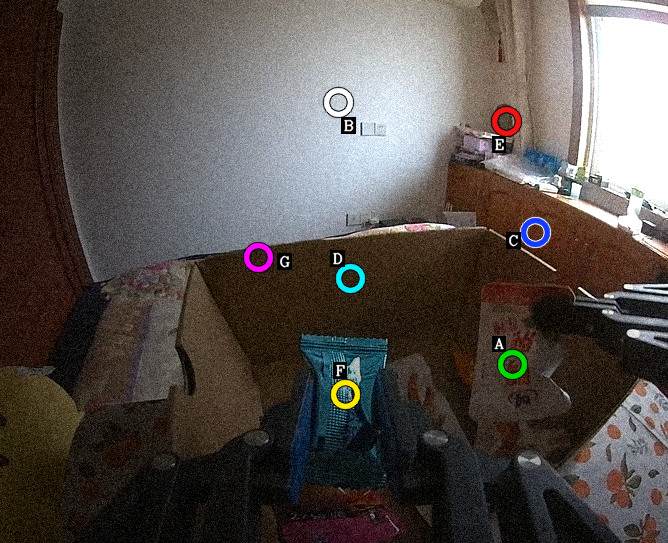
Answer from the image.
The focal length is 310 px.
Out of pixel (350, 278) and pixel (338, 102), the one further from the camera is pixel (338, 102).
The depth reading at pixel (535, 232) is 139.7 centimetres.
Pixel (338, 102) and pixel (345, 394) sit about 188.3 centimetres from each other.
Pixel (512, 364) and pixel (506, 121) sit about 231.2 centimetres from each other.
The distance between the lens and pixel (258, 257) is 25.6 centimetres.
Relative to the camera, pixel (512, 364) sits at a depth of 15.9 centimetres.
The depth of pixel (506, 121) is 181.0 centimetres.
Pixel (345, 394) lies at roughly 11.5 centimetres from the camera.
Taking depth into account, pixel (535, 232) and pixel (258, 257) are 162.5 centimetres apart.
